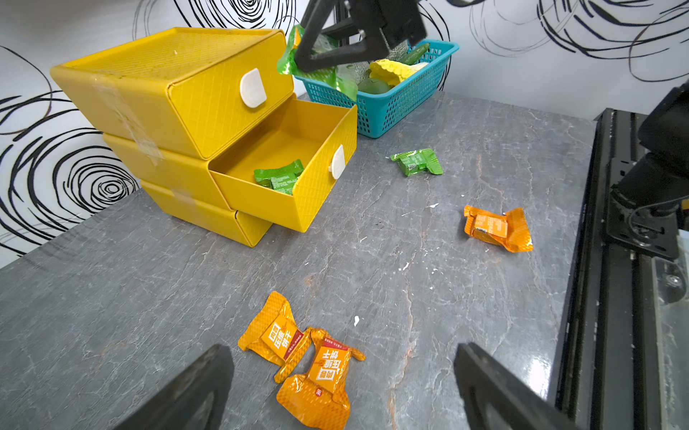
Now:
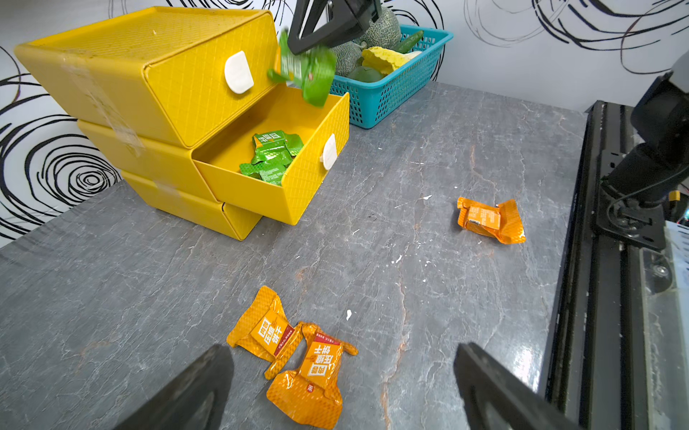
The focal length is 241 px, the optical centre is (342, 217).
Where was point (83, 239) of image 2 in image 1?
[104, 245]
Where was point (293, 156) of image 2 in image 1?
[303, 166]
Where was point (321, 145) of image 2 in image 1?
[330, 155]
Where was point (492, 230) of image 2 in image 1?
[499, 239]
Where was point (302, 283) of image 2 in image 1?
[311, 289]
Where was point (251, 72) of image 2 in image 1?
[264, 88]
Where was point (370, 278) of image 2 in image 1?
[378, 285]
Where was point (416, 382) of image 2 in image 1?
[423, 388]
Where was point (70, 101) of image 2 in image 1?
[98, 116]
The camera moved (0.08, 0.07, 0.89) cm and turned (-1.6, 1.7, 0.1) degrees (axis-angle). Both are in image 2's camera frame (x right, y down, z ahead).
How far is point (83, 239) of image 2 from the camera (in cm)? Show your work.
Match in image 1: (104, 245)
Lens distortion: small
With the camera's turn undone = (104, 245) rotated by (1.6, -1.7, -0.1) degrees = (90, 239)
Shift in x = 90 − 83 = 7 px, too small to triangulate
Depth ≈ 38.5 cm
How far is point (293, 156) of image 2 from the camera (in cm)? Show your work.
Match in image 1: (303, 166)
Lens distortion: small
With the camera's turn undone = (303, 166) rotated by (1.6, -1.7, -0.1) degrees = (295, 159)
Shift in y = 159 − 156 = 3 px, too small to triangulate
Depth ≈ 33.9 cm
